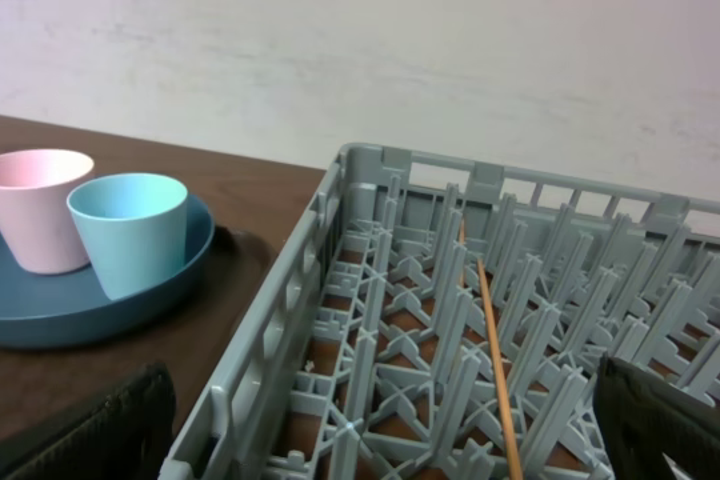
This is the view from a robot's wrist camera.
If the gripper moves right in the camera's view, relative to the light blue cup is it heading toward it or away from it?
Answer:
Away from it.
Which direction, left or right, would the light blue cup travel in this view if relocated farther from the gripper on the same side?
Answer:
Left.
